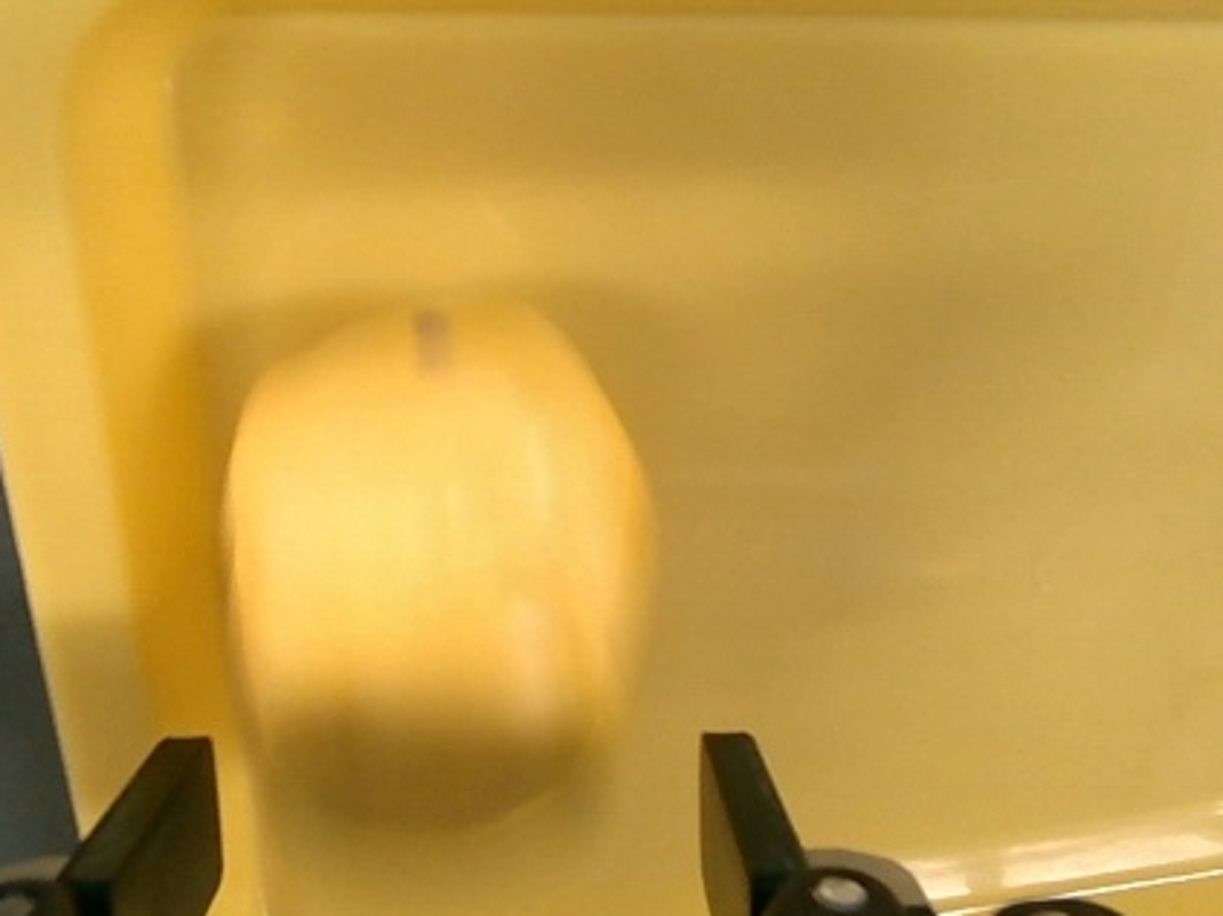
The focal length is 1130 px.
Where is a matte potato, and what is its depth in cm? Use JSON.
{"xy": [436, 552], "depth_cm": 15.5}
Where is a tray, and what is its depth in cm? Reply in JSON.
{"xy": [986, 76], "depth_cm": 18.0}
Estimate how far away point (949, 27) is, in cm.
17.5
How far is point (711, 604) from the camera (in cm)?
21.8
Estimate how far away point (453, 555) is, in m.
0.15
